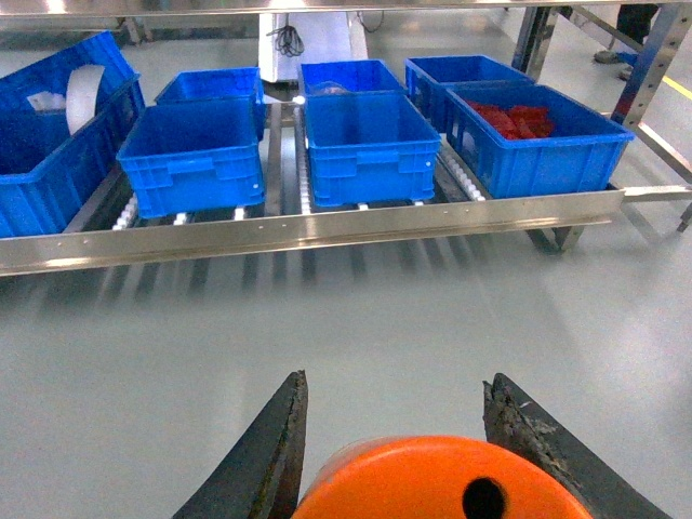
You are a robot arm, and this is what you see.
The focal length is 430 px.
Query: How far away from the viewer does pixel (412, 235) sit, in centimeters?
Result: 113.2
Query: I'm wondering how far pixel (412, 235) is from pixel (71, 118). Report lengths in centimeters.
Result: 105.5
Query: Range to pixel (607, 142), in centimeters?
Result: 108.8
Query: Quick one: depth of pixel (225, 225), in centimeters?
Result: 103.2
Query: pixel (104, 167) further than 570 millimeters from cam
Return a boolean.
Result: true
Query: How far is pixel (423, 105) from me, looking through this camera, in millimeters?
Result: 1609
